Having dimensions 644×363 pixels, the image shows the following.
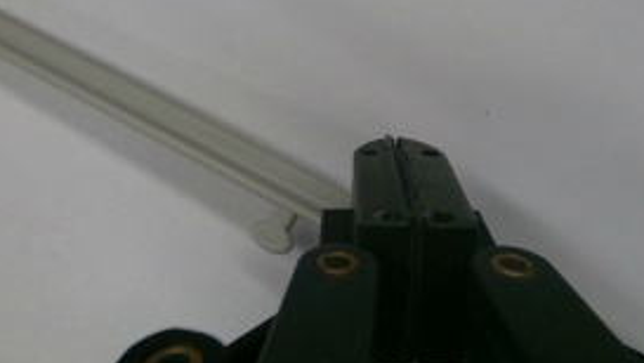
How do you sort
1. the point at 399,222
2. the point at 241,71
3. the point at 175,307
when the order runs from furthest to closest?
1. the point at 241,71
2. the point at 175,307
3. the point at 399,222

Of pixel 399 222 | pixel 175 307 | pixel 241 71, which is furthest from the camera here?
pixel 241 71

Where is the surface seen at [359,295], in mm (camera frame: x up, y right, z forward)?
(-15, 5, 68)

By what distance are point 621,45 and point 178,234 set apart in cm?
14.4

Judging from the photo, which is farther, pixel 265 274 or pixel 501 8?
pixel 501 8

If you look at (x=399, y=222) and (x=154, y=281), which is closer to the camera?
(x=399, y=222)

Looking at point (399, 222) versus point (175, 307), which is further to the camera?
point (175, 307)

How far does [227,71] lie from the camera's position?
153 mm

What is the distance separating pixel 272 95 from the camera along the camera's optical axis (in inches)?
5.92

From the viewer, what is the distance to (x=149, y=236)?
0.14 meters

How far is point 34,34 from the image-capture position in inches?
6.26

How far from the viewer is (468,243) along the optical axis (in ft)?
0.26

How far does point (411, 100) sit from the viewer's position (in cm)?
14.9

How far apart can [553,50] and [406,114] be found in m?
0.05

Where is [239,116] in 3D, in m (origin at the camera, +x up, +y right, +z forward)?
(0.019, -0.024, 0.149)

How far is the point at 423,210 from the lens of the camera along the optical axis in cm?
8.2

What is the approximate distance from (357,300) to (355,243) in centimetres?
1.6

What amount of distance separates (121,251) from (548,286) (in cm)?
10.7

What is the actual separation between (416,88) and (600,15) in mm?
67

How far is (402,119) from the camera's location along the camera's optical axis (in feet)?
0.48

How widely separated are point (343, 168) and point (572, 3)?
0.307ft

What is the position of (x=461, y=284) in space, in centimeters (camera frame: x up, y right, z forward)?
(-1.6, 2.1, 7.9)

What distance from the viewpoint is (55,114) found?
0.15m
